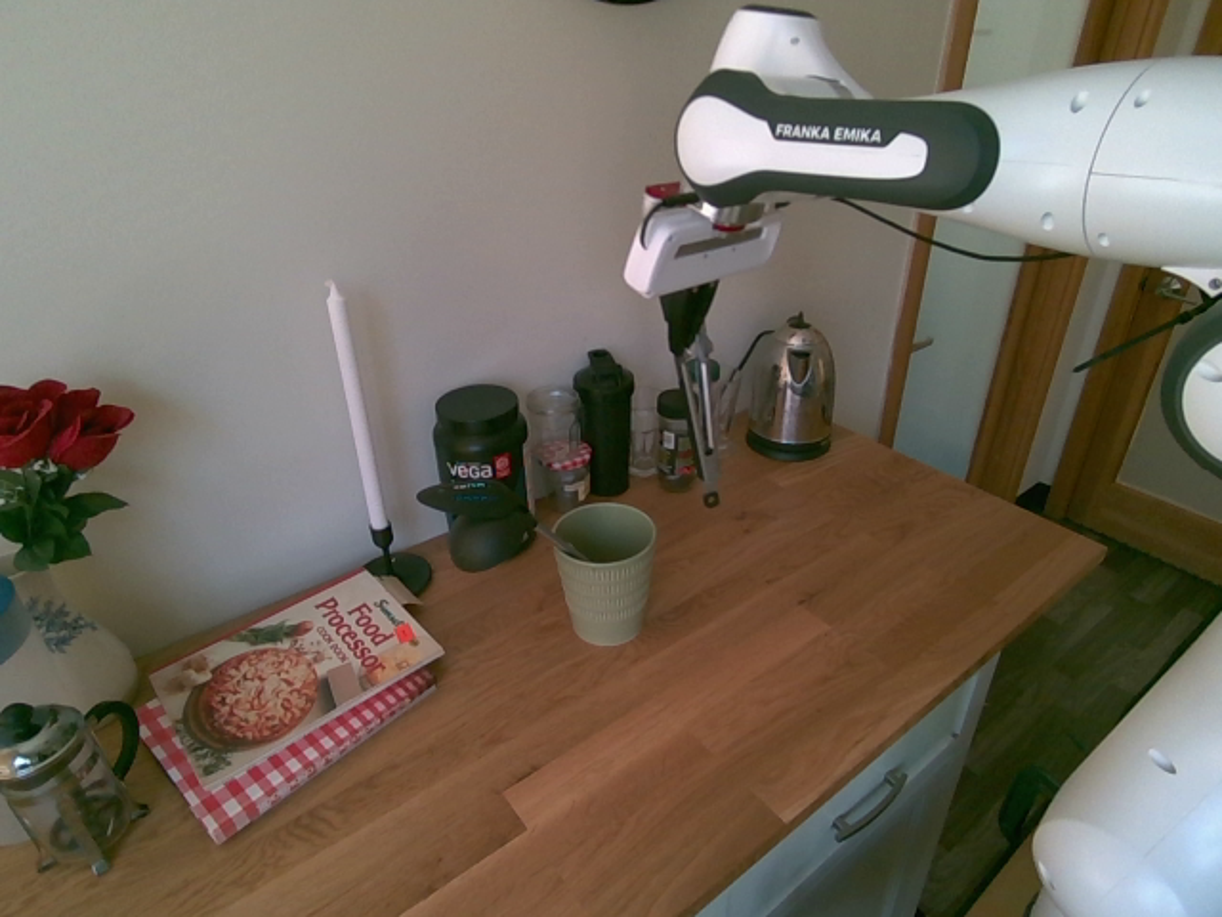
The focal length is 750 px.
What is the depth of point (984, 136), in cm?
44.8
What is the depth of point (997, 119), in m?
0.448
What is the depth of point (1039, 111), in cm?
43.9
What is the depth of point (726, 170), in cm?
57.3
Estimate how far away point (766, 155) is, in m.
0.547
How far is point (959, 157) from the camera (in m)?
0.454
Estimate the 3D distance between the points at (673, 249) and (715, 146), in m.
0.160
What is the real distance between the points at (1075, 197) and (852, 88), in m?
0.247
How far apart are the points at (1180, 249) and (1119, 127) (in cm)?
7.4
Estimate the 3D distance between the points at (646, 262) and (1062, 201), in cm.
36.8
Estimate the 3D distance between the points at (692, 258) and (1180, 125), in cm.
42.6
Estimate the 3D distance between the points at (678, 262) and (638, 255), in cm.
4.2
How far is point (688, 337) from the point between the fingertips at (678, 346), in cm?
2.4
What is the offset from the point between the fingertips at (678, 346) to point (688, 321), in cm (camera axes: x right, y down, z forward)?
0.7, -2.1, -4.0
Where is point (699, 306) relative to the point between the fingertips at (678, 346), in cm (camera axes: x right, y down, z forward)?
1.9, -3.8, -4.4
